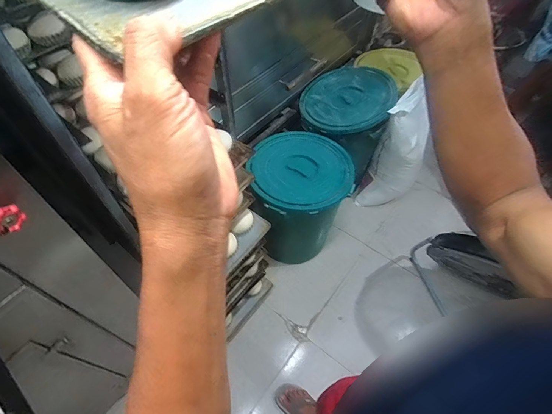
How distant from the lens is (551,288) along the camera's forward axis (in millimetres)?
261

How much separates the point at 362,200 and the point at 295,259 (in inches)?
21.66

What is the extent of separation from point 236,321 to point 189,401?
1190mm

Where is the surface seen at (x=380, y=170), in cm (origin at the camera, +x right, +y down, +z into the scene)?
(53.1, -18.7, 159.4)

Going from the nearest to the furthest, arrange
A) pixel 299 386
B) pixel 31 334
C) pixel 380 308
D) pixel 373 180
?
pixel 31 334, pixel 299 386, pixel 380 308, pixel 373 180

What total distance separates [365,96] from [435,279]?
35.88 inches

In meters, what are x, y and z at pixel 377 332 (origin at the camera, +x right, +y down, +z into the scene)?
(0.455, 0.568, 1.382)

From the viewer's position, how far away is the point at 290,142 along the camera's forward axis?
1308 mm

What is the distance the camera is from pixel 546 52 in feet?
5.296

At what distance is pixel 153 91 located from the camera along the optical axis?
5.08 inches

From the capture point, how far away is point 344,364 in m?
1.284

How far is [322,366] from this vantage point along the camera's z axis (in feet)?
4.198

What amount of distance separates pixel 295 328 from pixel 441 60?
125.9cm

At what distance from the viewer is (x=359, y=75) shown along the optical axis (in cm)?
145.2

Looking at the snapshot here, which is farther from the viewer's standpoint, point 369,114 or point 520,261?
point 369,114

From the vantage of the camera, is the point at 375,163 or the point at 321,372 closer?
the point at 321,372

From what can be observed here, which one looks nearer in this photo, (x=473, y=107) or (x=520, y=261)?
(x=520, y=261)

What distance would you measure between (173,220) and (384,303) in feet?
4.892

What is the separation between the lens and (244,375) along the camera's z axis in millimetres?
1200

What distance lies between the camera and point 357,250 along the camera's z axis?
1.564m

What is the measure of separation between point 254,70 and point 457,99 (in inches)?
57.11

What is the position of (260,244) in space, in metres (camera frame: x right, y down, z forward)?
(-0.059, 0.134, 1.080)

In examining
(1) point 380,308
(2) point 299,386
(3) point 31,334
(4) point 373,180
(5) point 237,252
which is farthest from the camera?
(4) point 373,180
